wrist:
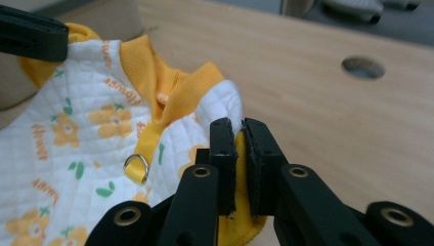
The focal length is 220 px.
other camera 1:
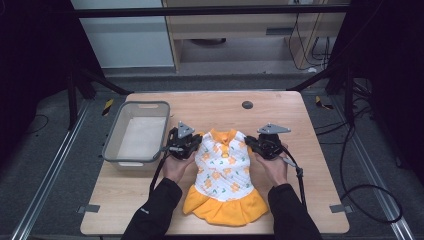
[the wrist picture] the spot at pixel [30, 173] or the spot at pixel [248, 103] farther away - The spot at pixel [248, 103]
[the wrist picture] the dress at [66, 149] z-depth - 18.1 cm
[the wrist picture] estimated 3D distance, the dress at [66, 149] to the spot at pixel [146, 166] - 7.7 cm
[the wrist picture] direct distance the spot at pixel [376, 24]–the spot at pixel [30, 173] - 179.2 cm
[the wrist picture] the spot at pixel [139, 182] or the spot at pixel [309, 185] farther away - The spot at pixel [139, 182]
